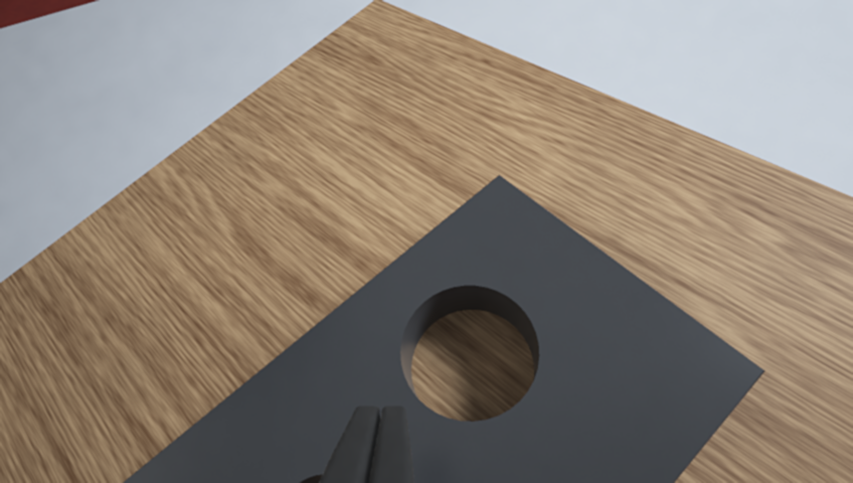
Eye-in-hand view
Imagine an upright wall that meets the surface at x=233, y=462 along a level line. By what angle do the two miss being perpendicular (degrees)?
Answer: 0°
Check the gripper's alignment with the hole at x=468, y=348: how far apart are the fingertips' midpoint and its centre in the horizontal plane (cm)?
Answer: 3.5 cm
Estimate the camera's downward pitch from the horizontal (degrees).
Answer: 58°
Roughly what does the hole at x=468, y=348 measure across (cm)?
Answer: 4.6 cm
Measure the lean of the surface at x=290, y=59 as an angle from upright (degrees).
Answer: 88°
